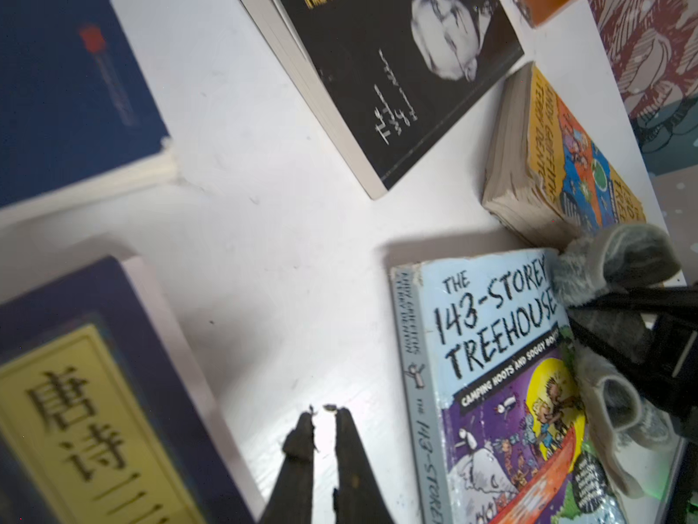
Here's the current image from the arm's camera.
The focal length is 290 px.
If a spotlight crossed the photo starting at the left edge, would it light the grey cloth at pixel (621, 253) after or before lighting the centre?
After.
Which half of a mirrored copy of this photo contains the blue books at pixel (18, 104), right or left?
Right.
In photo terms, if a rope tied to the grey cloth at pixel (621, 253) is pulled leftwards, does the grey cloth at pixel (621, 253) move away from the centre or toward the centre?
Toward the centre.
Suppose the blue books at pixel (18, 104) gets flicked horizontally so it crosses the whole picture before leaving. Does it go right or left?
Right.
